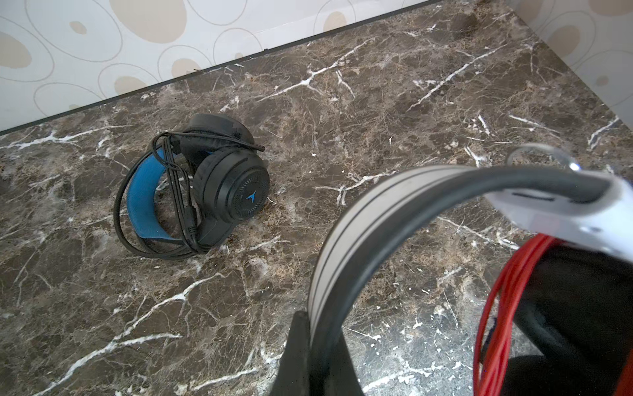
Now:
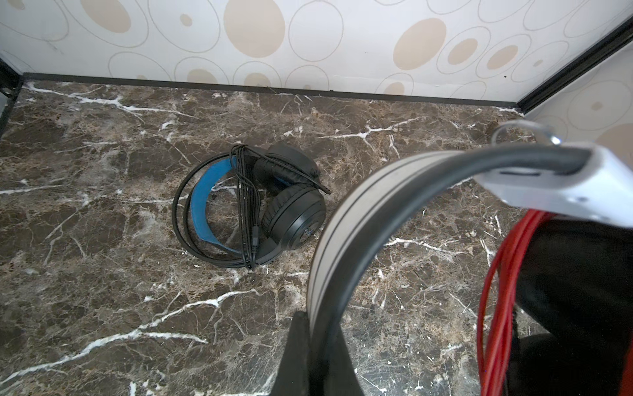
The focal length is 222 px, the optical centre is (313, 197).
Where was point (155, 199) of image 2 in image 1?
[105, 215]
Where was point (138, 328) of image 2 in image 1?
[113, 340]
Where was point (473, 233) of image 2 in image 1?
[454, 143]
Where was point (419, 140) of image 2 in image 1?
[372, 64]
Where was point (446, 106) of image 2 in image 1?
[397, 17]
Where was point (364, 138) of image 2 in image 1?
[308, 84]
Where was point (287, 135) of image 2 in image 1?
[224, 110]
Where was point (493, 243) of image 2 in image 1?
[481, 147]
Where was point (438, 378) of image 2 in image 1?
[439, 310]
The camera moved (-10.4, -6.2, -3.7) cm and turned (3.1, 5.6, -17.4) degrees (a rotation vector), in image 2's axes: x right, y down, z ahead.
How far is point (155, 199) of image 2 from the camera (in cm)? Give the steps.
Match in image 1: (105, 215)
Lens distortion: small
With the camera's turn undone = (105, 215) rotated by (-3.1, -5.6, 17.4) degrees = (64, 156)
Disparity in x = 64 − 155 = -91 px
Pixels from centre = 64 − 313 = -249 px
Depth = (focal length × move right − pixels from centre × move ahead) / disparity = (222 × (-10.4) − (-249) × (-3.7)) / (-91) = (-2308.8 − 921.3) / (-91) = -3230.1 / (-91) = 35.5 cm
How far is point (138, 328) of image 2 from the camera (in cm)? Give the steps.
Match in image 1: (113, 340)
Lens distortion: small, but non-square pixels can throw off triangulation
Depth ≈ 29.3 cm
